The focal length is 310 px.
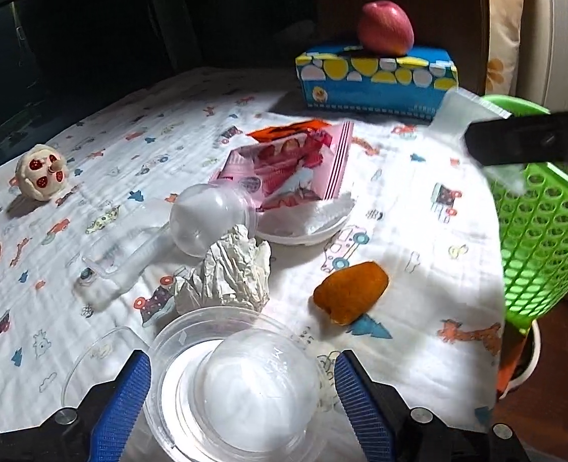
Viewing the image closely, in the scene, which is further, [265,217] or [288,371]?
[265,217]

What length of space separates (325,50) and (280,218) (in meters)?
0.344

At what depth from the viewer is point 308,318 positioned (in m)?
0.192

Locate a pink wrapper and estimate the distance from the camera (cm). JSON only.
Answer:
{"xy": [291, 169], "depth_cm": 22.6}

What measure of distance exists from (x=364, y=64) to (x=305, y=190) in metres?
0.272

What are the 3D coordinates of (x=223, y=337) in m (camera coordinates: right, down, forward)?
(-0.029, 0.051, 0.143)

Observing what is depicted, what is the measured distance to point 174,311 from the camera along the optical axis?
0.674ft

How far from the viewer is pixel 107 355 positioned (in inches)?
7.11

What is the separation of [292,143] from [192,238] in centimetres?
10.4

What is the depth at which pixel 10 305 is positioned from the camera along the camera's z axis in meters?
0.224

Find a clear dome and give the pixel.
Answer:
(208,227)

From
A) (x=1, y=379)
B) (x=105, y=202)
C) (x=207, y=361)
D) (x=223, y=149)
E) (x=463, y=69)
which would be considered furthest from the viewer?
(x=463, y=69)

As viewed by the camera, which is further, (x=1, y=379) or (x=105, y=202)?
(x=105, y=202)

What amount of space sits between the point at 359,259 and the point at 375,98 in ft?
0.911

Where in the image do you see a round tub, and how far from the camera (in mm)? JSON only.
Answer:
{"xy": [236, 396], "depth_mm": 121}

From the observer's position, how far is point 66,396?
0.509 feet

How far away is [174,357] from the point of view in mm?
135

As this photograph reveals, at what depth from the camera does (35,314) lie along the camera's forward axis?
0.701 ft

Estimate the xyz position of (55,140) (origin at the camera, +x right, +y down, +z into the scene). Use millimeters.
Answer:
(-476, -216, 517)

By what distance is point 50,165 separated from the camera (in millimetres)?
346
